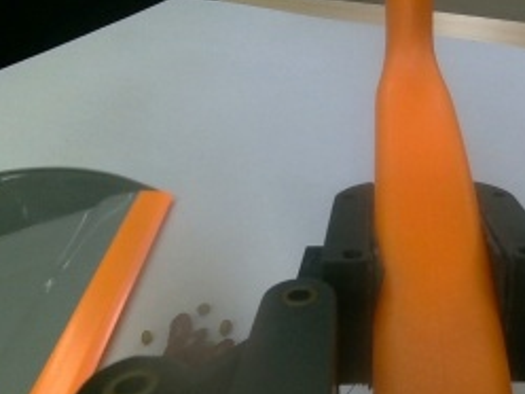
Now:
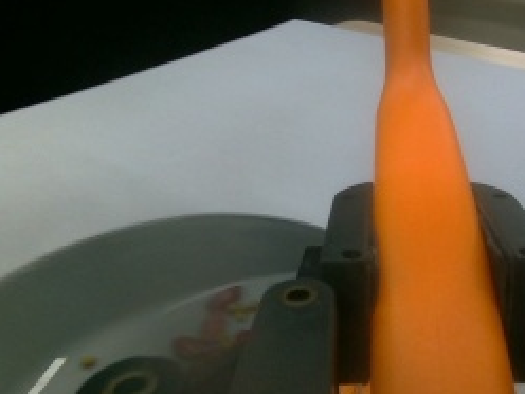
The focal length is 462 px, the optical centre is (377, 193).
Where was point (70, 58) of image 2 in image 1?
out of view
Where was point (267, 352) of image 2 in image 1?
on the gripper
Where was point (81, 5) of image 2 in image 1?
out of view
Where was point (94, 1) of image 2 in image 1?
out of view
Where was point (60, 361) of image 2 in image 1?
out of view
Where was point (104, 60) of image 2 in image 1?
out of view
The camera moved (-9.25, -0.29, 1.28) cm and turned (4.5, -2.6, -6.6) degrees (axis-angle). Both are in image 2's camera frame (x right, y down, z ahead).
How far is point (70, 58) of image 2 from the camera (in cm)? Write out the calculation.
Same point in image 1: out of view, so can't triangulate
Depth ~ 71.2 cm
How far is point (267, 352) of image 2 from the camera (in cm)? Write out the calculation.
Same point in image 1: it moves with the camera, so can't triangulate
Depth ~ 5.9 cm
